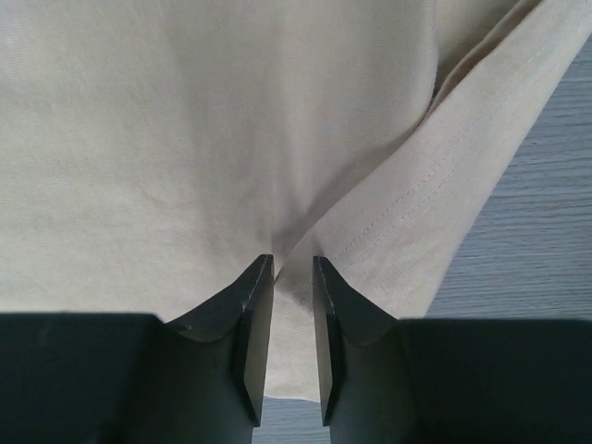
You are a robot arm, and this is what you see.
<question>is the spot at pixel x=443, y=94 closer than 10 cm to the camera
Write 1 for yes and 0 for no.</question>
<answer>0</answer>
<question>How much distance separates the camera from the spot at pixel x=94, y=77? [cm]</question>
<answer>12.6</answer>
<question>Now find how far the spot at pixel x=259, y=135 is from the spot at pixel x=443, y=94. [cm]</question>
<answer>6.8</answer>
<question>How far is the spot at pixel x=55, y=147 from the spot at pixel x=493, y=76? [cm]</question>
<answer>16.0</answer>
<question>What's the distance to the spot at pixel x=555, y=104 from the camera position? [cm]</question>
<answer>13.9</answer>
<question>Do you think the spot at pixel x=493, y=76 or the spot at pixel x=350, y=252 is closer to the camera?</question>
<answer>spot at pixel x=493, y=76</answer>
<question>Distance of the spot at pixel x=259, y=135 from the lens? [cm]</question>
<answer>13.8</answer>
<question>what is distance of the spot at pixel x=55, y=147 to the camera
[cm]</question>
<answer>13.6</answer>
